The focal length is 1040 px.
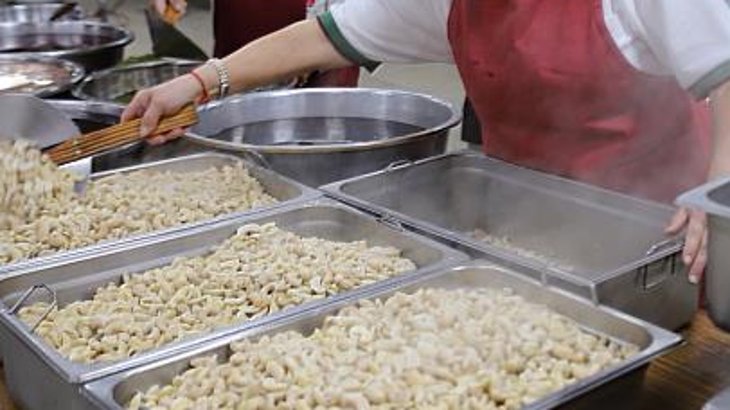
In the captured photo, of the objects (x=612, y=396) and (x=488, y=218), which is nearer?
(x=612, y=396)

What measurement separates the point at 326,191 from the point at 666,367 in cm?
70

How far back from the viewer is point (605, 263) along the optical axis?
68.2 inches

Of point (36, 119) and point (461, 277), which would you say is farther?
point (36, 119)

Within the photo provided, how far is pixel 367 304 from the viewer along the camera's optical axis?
1.48 meters

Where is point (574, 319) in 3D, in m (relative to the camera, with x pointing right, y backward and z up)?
(0.29, -1.42, -0.16)

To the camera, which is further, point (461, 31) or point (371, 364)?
point (461, 31)

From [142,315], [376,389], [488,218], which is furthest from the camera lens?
[488,218]

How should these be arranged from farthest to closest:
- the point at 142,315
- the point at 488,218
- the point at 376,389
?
the point at 488,218
the point at 142,315
the point at 376,389

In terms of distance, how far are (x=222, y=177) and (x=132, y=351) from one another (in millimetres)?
689

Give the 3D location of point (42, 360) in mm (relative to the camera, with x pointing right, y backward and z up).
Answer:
(-400, -1350, -192)

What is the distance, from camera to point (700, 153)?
6.69ft

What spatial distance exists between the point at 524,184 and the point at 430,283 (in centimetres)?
40

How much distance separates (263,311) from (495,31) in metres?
0.77

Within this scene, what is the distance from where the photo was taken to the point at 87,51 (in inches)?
125

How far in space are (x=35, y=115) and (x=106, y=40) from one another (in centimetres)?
130

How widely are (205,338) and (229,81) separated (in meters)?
0.96

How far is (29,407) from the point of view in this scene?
145 centimetres

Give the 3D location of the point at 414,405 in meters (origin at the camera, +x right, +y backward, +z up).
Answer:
(0.06, -1.21, -0.23)

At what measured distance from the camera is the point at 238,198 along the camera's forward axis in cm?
197

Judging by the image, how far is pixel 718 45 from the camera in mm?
1701

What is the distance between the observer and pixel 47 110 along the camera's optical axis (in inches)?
88.2

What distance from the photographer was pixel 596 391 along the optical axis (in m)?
1.21
